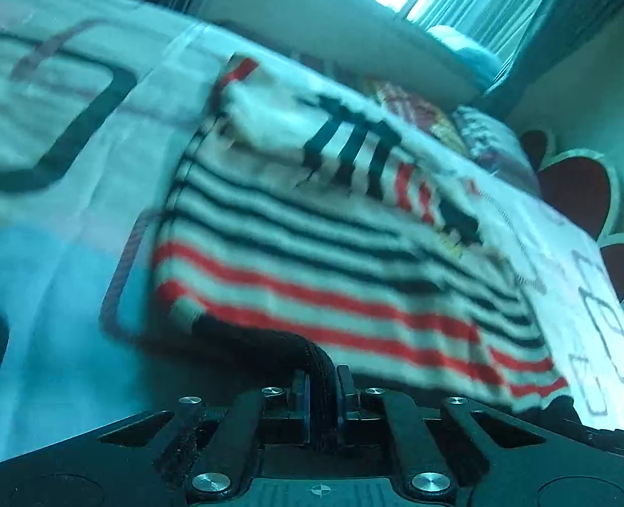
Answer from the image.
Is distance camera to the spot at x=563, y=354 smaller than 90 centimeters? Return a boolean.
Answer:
true
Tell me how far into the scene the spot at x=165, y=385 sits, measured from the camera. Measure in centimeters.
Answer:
about 16.5 centimeters
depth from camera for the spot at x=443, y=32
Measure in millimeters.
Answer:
about 2328 millimeters
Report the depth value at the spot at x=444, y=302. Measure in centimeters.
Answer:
about 31.4 centimeters
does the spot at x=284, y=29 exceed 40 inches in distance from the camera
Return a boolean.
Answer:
true
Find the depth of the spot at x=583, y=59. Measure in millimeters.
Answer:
about 1746 millimeters
